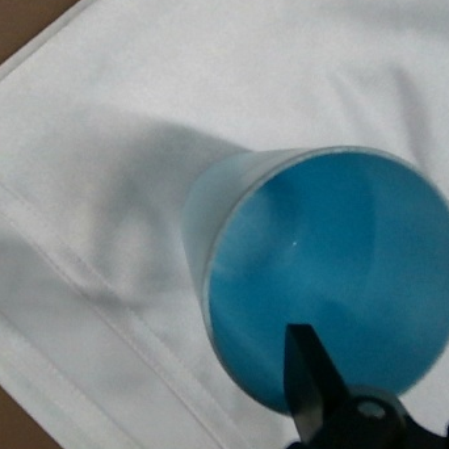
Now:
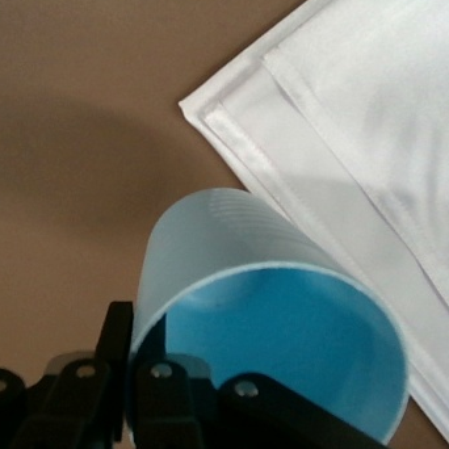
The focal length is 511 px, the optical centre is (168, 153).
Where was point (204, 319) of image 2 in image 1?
out of view
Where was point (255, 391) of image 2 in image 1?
on the gripper
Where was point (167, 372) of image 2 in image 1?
on the gripper
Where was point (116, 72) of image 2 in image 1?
out of view
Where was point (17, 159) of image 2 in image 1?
out of view
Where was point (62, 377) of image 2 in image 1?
on the gripper
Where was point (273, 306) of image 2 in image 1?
out of view
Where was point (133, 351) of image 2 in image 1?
on the gripper
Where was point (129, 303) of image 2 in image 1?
on the gripper
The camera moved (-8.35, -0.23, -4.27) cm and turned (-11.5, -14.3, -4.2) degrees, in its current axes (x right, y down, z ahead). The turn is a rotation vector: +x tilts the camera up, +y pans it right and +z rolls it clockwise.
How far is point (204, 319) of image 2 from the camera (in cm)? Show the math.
Match in image 1: out of view, so can't triangulate
Depth by eye ≈ 21.3 cm
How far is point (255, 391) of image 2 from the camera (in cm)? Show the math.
Match in image 1: it moves with the camera, so can't triangulate
Depth by eye ≈ 10.8 cm
